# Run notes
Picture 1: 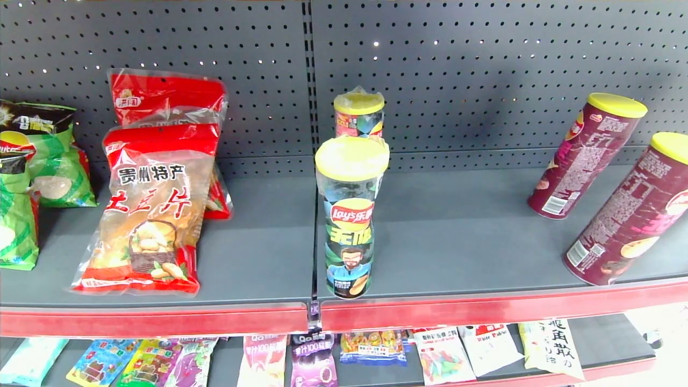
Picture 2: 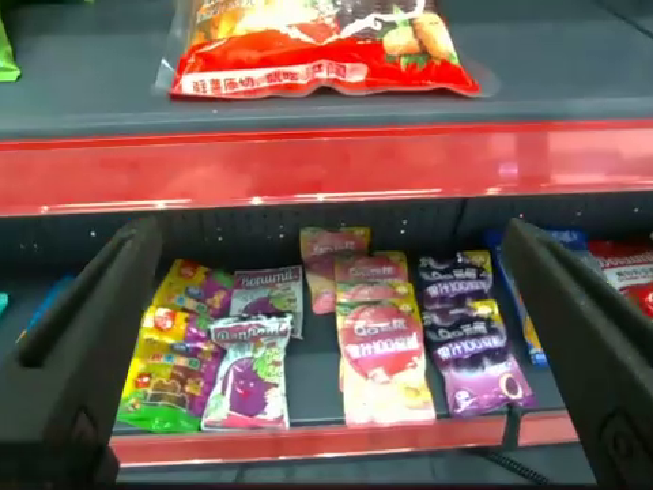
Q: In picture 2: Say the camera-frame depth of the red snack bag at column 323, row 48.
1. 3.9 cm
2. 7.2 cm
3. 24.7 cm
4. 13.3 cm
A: 3. 24.7 cm
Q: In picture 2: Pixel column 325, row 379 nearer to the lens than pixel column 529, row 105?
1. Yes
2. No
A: 2. No
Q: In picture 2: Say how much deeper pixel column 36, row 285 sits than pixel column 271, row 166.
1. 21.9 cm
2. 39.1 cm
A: 2. 39.1 cm
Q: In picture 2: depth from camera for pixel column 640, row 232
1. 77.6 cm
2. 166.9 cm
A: 1. 77.6 cm
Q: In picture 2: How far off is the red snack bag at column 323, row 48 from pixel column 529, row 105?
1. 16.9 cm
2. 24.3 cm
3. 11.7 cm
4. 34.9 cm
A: 3. 11.7 cm
